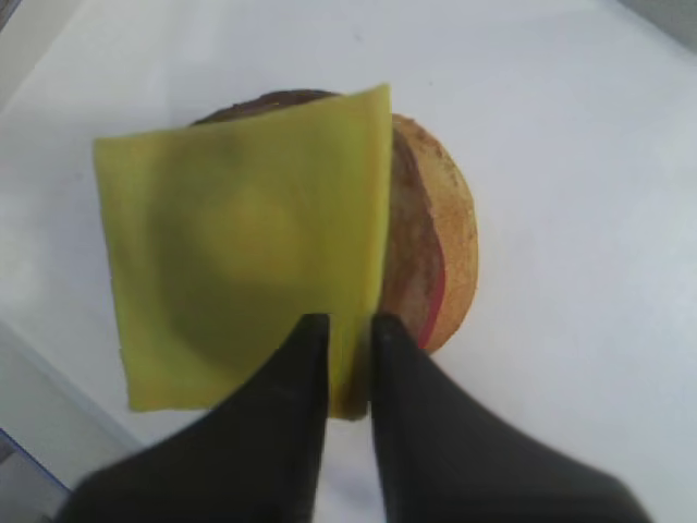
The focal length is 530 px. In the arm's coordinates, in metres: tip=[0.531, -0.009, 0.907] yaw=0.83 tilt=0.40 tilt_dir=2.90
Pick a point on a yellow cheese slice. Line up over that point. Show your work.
Yellow cheese slice: at (239, 240)
Where the gripper would land: (356, 346)
Gap right in the picture ≈ -0.034 m
Gap up in the picture ≈ 0.025 m
Picture right, in the arm's axes = (cos(yaw), sin(yaw)) = (cos(0.83), sin(0.83)) = (0.675, 0.738)
Picture up, in the arm's axes = (-sin(yaw), cos(yaw)) = (-0.738, 0.675)
Move = gap right · picture right + gap up · picture up = -0.034 · (0.675, 0.738) + 0.025 · (-0.738, 0.675) = (-0.041, -0.008) m
New position = tip + move = (0.531, -0.009) + (-0.041, -0.008) = (0.490, -0.017) m
Distance to move = √((-0.041)² + (-0.008)²) = 0.042 m
Lined up to begin with (within 0.02 m)? 0.042 ≥ 0.02, so no
